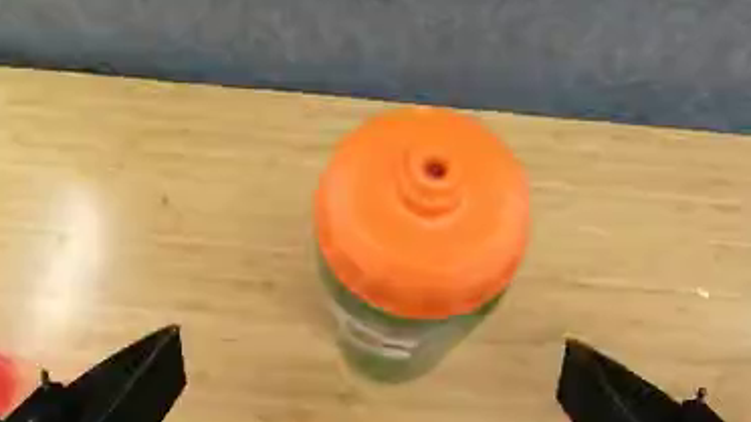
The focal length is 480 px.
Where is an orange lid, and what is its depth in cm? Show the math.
Position in the image: (420, 196)
Opposite edges: (315, 214), (527, 214)
Span in pixels = 527 − 315 = 212 px
Real span ≈ 6.7 cm
Distance from the camera = focal length × real span / span in pixels = 480 × 6.7 / 212 = 15.2 cm
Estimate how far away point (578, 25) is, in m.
0.357
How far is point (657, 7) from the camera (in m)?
0.337
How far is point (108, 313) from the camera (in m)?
0.344
